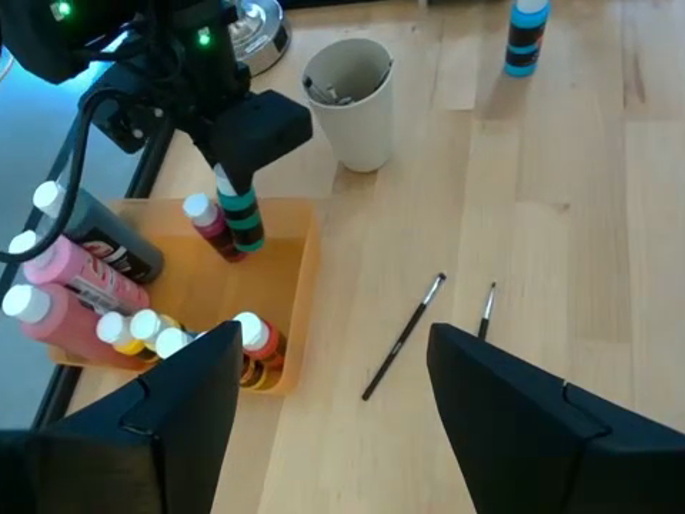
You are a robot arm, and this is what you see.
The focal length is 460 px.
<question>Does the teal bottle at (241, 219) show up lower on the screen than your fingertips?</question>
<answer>No.</answer>
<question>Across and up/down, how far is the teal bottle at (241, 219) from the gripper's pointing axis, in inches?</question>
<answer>In gripper coordinates, pointing the fingers straight at the teal bottle at (241, 219) calls for a shift of 2.2 in to the left and 2.1 in down.</answer>
